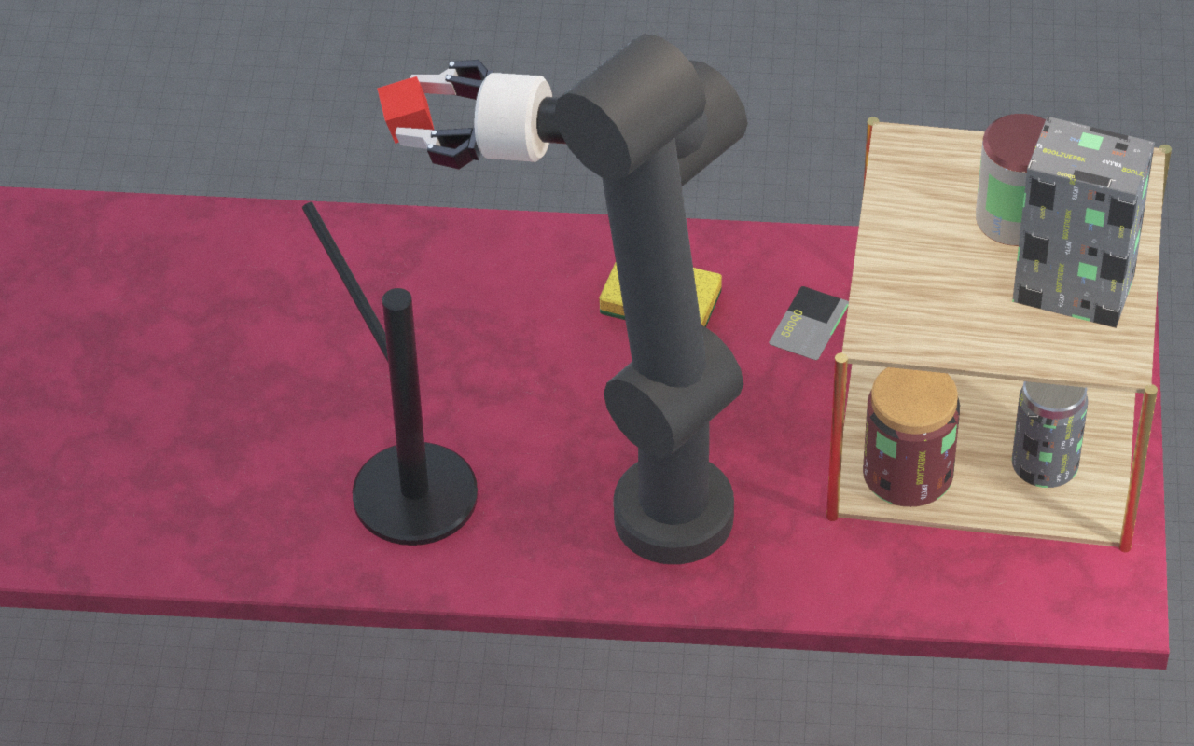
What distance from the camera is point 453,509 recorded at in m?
3.37

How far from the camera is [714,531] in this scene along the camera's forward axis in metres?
3.32

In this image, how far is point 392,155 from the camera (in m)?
4.63

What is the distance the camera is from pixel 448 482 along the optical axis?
11.121 ft

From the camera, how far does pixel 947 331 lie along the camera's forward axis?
3.21m

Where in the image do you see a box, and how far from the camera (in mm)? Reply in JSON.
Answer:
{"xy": [1082, 221], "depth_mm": 3116}

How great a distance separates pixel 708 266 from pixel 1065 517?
476 mm

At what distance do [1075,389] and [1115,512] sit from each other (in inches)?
5.51

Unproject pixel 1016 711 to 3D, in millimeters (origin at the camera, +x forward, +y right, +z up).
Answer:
(4044, 487, -394)

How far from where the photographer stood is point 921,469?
130.63 inches

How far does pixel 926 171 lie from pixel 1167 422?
1.08 m

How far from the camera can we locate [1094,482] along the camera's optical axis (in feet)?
11.11

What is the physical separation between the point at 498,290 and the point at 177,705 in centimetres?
79.3

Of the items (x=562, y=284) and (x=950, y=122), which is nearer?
(x=562, y=284)

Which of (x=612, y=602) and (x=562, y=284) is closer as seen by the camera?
(x=612, y=602)

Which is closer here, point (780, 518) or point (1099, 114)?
point (780, 518)

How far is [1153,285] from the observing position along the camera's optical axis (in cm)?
323.9

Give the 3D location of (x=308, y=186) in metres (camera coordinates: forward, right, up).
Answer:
(4.599, -0.381, 0.247)
